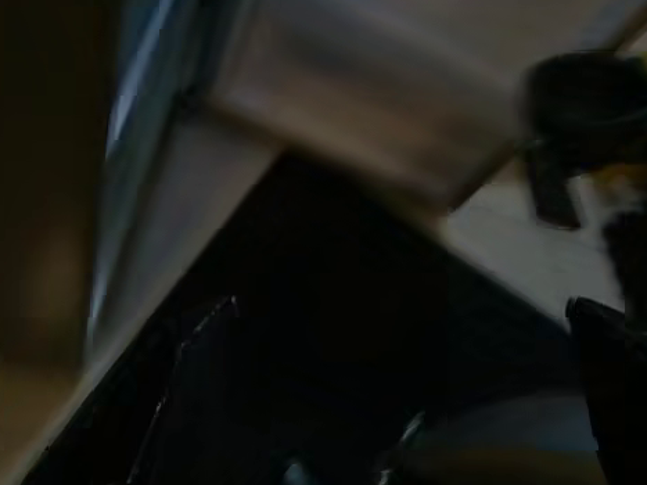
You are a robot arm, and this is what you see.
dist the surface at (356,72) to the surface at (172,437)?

32.2 inches

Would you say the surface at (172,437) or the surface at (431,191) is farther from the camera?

The surface at (431,191)

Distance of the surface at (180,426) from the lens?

3.2 inches

